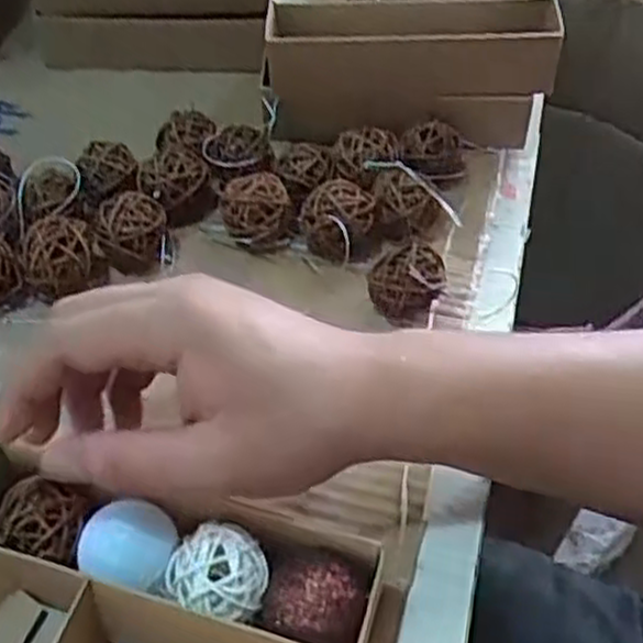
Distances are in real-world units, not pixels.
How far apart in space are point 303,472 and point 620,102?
0.915 metres

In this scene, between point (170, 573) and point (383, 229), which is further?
point (383, 229)

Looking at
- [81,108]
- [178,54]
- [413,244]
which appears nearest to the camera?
[413,244]

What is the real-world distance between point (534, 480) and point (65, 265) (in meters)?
0.247

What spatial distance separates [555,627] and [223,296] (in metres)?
0.264

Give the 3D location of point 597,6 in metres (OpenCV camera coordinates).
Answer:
(0.284, -0.325, 0.885)

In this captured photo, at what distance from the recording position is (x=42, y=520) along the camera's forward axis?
1.109ft

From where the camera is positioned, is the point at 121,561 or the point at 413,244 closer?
the point at 121,561

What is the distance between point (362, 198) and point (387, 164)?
0.097 feet

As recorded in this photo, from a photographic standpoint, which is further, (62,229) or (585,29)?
(585,29)

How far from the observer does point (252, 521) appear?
33.7 centimetres

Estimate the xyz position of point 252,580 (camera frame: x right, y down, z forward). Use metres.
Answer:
(-0.026, 0.095, 0.321)

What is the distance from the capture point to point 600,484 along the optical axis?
14.02 inches

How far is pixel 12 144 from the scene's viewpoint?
0.552m

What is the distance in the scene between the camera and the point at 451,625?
0.351 meters

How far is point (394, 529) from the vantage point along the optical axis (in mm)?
372

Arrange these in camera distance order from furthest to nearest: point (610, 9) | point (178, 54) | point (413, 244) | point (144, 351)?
point (610, 9) > point (178, 54) > point (413, 244) > point (144, 351)

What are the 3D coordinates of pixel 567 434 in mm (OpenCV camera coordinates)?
(97, 44, 343)

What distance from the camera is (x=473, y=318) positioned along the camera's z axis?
0.453 meters

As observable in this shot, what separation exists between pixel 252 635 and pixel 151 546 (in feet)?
0.181

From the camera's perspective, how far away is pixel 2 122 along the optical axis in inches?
21.72

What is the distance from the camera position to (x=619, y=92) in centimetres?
106.0

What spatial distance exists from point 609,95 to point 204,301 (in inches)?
35.25
